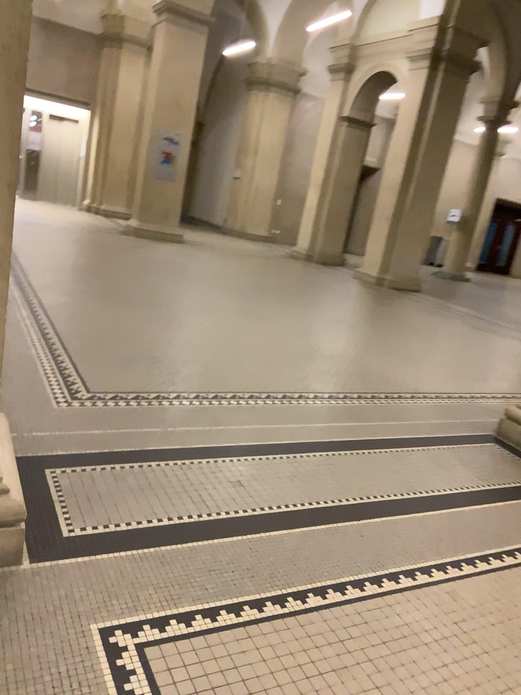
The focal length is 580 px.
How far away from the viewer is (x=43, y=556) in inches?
71.7

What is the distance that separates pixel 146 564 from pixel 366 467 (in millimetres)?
1422

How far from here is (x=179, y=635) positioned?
161 centimetres

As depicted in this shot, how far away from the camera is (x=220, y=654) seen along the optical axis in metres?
1.58

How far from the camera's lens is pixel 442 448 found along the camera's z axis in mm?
3396

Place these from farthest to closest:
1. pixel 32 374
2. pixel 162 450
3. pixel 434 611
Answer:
pixel 32 374 > pixel 162 450 > pixel 434 611

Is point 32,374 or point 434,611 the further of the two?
point 32,374

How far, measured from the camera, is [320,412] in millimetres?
3553

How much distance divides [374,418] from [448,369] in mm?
1624

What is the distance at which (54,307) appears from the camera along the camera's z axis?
4.68m

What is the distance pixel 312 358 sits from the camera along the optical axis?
15.4ft

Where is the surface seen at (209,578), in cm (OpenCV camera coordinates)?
(-16, 77, 187)

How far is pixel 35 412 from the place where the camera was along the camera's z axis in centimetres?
280

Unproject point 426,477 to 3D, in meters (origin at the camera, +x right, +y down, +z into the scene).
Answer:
(0.85, 0.70, 2.94)

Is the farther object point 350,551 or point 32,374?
point 32,374

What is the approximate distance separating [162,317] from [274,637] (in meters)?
3.58

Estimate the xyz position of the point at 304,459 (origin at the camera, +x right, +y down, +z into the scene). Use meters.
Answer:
(0.22, 0.60, 2.90)

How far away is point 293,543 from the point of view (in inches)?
85.2

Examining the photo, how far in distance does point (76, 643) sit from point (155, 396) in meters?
1.86

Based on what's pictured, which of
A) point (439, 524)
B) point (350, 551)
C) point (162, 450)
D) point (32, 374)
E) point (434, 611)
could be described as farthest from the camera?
point (32, 374)

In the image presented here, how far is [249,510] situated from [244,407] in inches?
44.0

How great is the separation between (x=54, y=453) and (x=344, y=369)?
2.61 meters
